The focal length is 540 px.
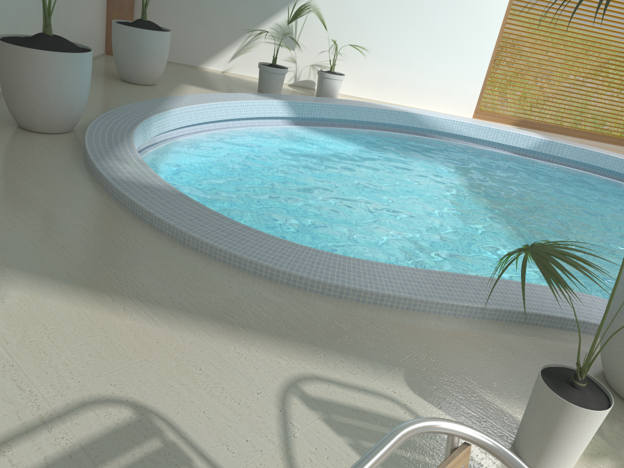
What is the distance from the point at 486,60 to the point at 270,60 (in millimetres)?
3351

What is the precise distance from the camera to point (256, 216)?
4164 millimetres

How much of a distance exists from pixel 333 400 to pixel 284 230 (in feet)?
6.92

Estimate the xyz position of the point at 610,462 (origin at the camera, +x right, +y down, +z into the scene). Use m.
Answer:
(1.12, 0.86, 2.04)

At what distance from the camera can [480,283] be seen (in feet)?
10.0

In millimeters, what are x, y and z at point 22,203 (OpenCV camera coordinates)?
(-1631, -173, 3041)

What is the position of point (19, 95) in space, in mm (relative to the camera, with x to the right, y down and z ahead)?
(-2130, -1010, 3939)

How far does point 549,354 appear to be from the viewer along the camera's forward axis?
265 centimetres

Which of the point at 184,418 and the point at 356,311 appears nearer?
the point at 184,418

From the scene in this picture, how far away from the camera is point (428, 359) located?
2418mm

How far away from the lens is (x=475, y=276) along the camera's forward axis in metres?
3.12

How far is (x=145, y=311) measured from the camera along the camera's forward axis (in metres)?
2.34

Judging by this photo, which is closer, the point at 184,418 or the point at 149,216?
the point at 184,418

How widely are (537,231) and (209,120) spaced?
11.8 ft

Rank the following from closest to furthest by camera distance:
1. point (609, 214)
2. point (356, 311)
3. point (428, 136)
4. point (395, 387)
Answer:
point (395, 387) → point (356, 311) → point (609, 214) → point (428, 136)

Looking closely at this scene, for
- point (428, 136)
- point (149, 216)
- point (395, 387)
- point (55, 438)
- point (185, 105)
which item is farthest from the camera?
point (428, 136)

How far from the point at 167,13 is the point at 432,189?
4868 millimetres

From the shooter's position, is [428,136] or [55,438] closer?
[55,438]

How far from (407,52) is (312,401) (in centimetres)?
728

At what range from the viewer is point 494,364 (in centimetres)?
248

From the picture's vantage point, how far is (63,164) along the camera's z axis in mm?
3677

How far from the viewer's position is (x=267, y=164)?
5395mm

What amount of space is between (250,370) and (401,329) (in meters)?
0.83
